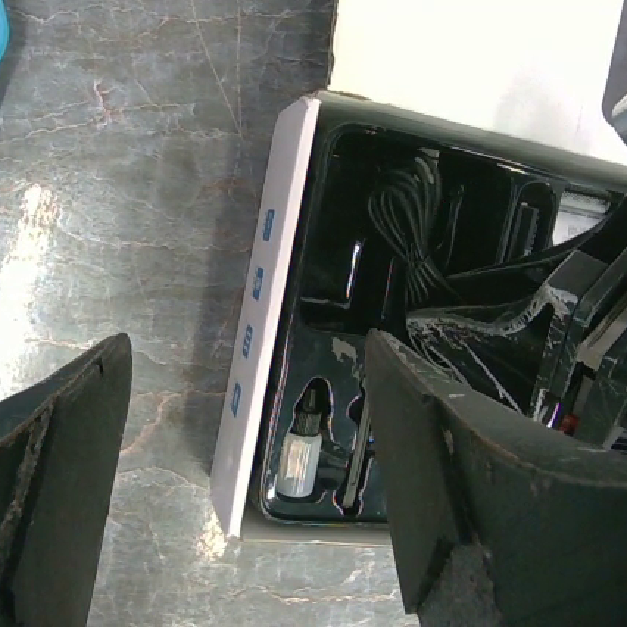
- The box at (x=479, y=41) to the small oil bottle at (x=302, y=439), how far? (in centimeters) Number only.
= 20.3
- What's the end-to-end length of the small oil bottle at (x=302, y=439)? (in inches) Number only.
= 2.2
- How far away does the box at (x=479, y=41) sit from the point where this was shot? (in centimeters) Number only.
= 26.4
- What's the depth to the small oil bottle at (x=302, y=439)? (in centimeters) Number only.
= 27.6
